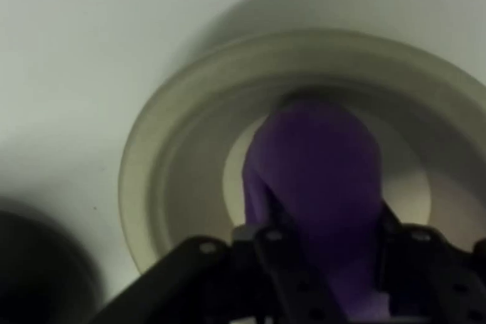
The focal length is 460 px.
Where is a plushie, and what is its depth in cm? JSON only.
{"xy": [316, 157], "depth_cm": 14.7}
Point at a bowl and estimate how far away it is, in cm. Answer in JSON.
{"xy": [141, 183], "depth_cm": 18.1}
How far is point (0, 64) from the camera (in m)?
0.22
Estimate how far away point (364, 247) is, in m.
0.14
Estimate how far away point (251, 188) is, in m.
0.16
